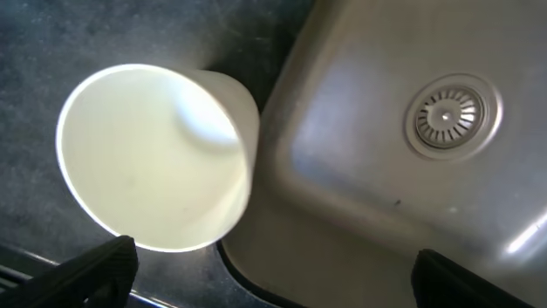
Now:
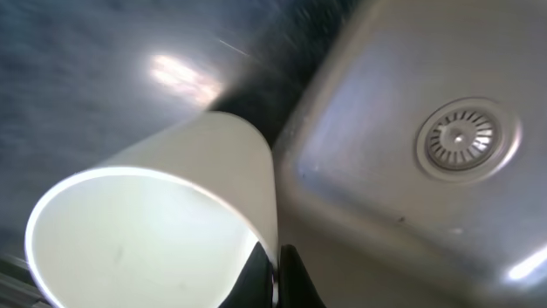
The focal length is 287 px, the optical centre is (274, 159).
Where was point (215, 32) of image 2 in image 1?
out of view
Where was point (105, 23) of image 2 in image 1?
out of view
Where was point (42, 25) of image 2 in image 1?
out of view
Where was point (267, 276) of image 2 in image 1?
on the gripper
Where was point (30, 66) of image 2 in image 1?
[15, 23]
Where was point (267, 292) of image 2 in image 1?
on the gripper
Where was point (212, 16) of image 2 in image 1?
out of view
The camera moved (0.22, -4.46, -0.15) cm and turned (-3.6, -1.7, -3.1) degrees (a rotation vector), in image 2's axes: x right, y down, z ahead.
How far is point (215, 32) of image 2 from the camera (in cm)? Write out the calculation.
Same point in image 1: out of view, so can't triangulate
Depth by eye ≈ 15.0 cm
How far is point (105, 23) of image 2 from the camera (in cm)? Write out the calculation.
Same point in image 1: out of view, so can't triangulate
Depth by eye ≈ 15.4 cm
